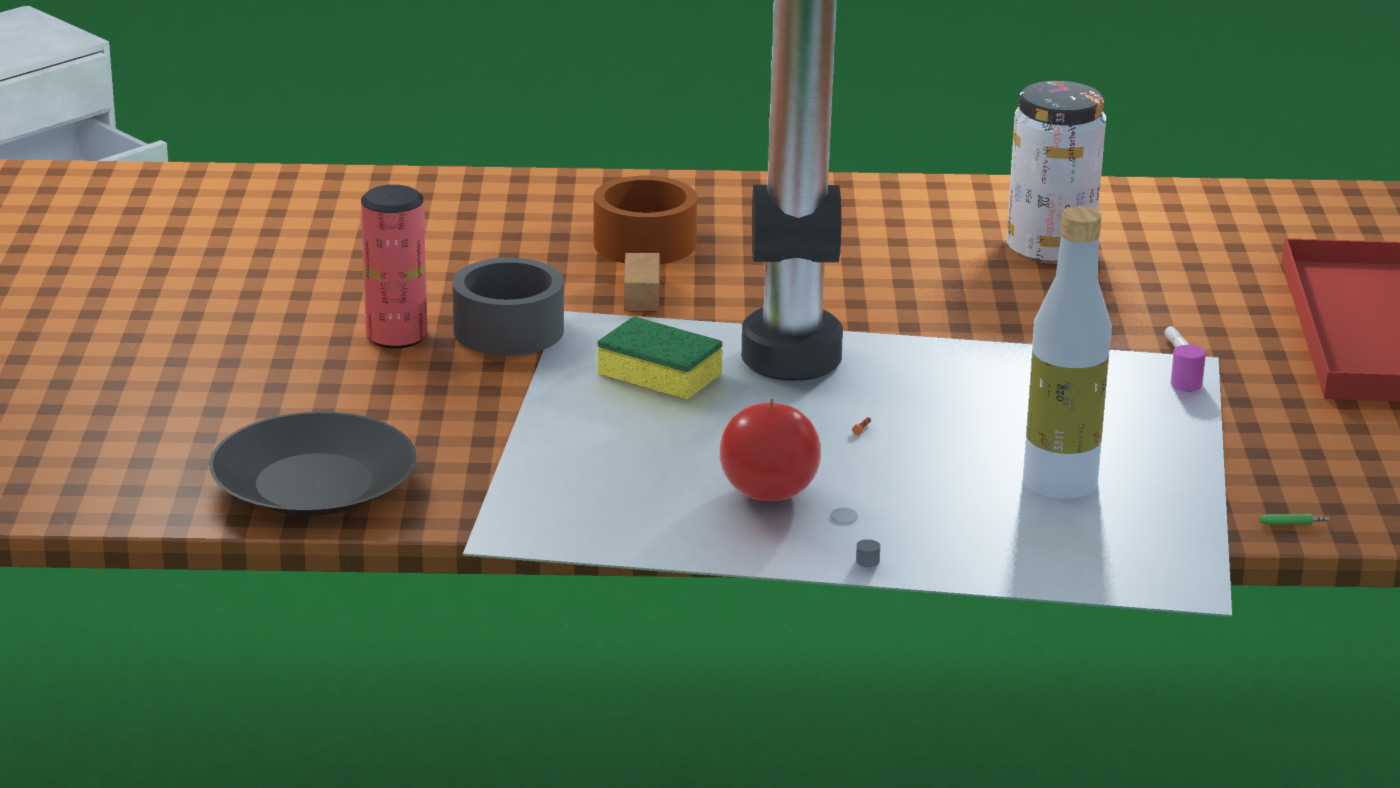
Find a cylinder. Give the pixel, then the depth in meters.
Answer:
[1188, 367], 2.520 meters

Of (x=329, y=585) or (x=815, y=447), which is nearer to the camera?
(x=815, y=447)

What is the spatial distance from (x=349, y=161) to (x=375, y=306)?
6.804 feet

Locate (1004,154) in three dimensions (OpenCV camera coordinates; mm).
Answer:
(473, -372, 4670)

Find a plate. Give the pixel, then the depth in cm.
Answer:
(312,462), 239.1 cm

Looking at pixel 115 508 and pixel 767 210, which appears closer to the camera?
pixel 115 508

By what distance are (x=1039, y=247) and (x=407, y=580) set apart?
3.458 feet

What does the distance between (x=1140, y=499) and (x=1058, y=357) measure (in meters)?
0.14

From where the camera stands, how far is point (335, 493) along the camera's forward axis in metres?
2.35

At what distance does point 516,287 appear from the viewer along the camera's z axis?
8.646ft

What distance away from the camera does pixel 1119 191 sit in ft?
9.55

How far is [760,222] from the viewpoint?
2479mm

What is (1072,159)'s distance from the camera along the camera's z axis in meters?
2.71

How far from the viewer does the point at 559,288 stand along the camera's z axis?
2.58 metres

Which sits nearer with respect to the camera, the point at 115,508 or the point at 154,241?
the point at 115,508

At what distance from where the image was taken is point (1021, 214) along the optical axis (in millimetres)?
2747

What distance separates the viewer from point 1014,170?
2.74 meters

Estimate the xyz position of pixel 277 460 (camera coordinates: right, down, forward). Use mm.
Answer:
(-337, 53, 2393)

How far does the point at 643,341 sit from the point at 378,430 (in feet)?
0.83
